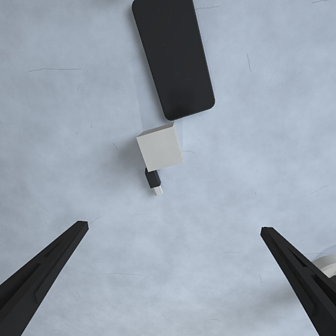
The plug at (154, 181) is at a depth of 28.5 centimetres.
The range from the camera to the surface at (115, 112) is 27.0 centimetres.
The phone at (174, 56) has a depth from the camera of 23.6 centimetres.
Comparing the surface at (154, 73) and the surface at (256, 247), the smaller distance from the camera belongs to the surface at (154, 73).
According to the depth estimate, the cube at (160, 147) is 23.6 centimetres from the camera.
